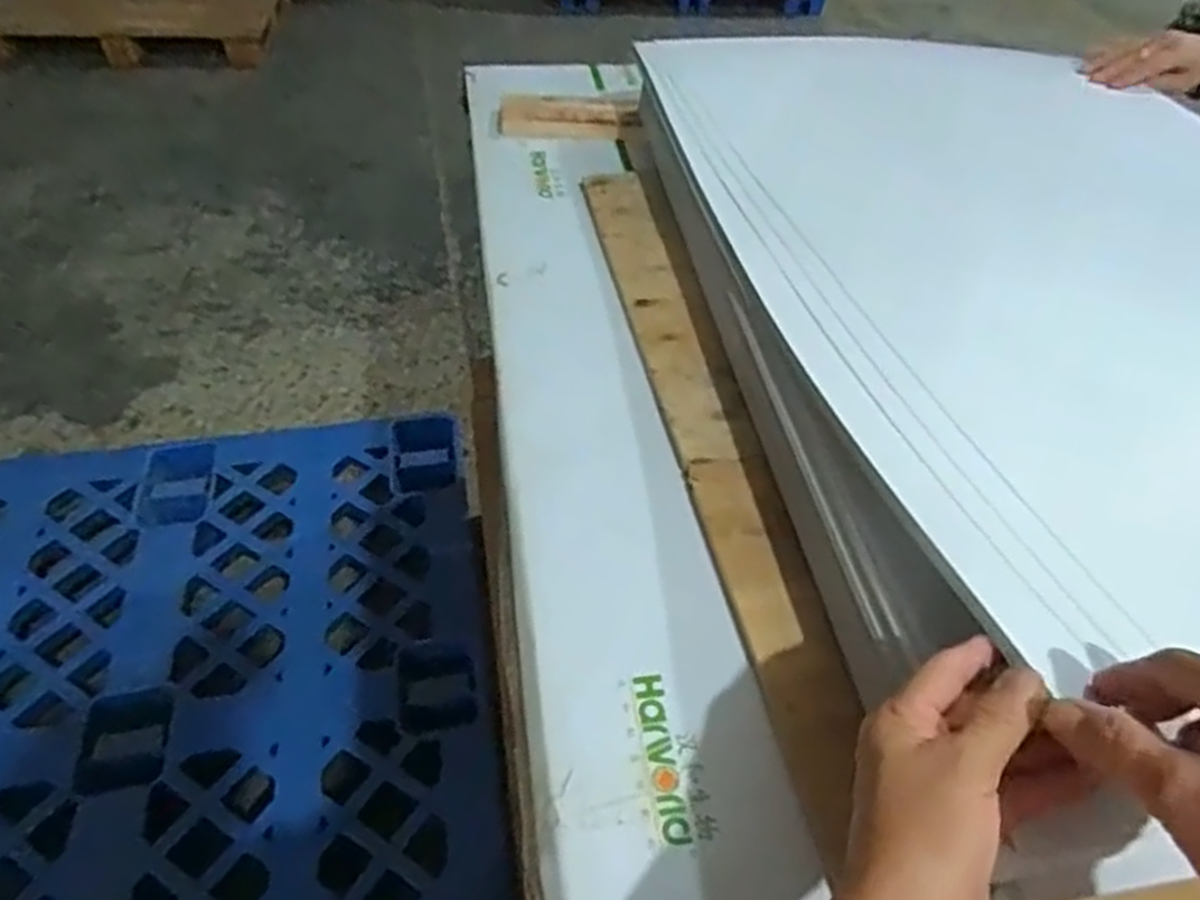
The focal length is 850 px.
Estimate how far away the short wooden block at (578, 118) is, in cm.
95.8
